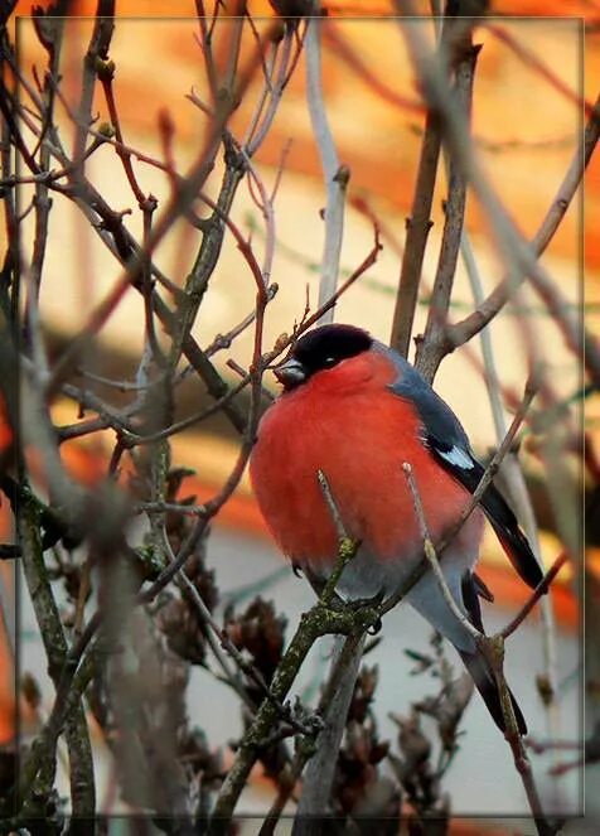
Input: Let me know the depth of the bullfinch.
[1] 5.2 inches
[2] 24.9 inches
[3] 11.4 inches
Output: 2
Input: Please give distance of the spot at (528, 484) from the bullfinch at (371, 484).
[1] 4.8 inches
[2] 3.1 inches
[3] 1.3 inches
[4] 2.0 inches
Output: 4
Input: Please report the distance between the lens and the spot at (538, 148).
[1] 49.1 inches
[2] 25.6 inches
Output: 2
Input: How far are the spot at (538, 148) and the spot at (352, 697) from each other?
[1] 12.0 inches
[2] 7.3 inches
Output: 2
Input: Determine whether the spot at (528, 484) is located at a distance greater than 20 inches from the camera.
[1] Yes
[2] No
Output: 1
